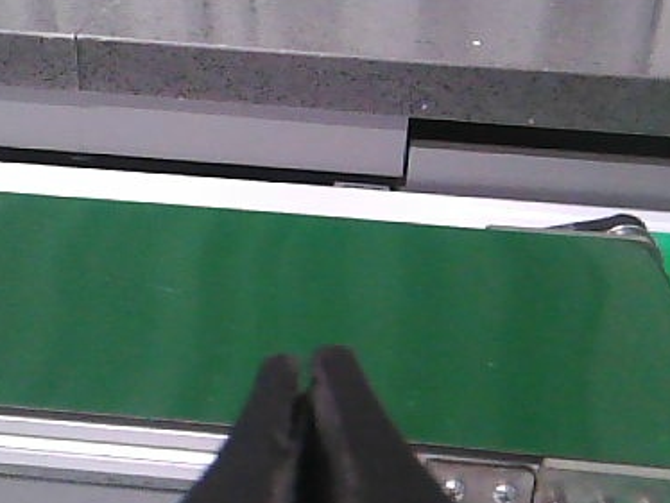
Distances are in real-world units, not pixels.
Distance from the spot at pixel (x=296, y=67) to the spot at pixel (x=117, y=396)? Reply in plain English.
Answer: A string stretched from the spot at pixel (x=117, y=396) to the spot at pixel (x=296, y=67) would measure 31.3 centimetres.
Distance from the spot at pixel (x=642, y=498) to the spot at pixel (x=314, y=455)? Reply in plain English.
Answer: A string stretched from the spot at pixel (x=314, y=455) to the spot at pixel (x=642, y=498) would measure 22.0 centimetres.
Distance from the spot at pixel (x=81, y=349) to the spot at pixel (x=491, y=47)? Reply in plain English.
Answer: A string stretched from the spot at pixel (x=491, y=47) to the spot at pixel (x=81, y=349) would measure 37.6 centimetres.
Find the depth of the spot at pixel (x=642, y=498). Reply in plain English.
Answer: From where the picture was taken, the spot at pixel (x=642, y=498) is about 28.3 centimetres away.
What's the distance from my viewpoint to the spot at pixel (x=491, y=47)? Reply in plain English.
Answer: The depth at the spot at pixel (x=491, y=47) is 58.8 centimetres.
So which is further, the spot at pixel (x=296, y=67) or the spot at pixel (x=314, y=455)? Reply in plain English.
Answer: Between the spot at pixel (x=296, y=67) and the spot at pixel (x=314, y=455), the object deeper in the scene is the spot at pixel (x=296, y=67).
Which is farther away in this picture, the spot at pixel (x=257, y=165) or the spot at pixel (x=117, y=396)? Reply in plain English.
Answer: Looking at the spot at pixel (x=257, y=165) and the spot at pixel (x=117, y=396), the one further back is the spot at pixel (x=257, y=165).
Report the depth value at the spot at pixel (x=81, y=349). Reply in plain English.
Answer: Seen from the camera, the spot at pixel (x=81, y=349) lies at a depth of 31.6 centimetres.
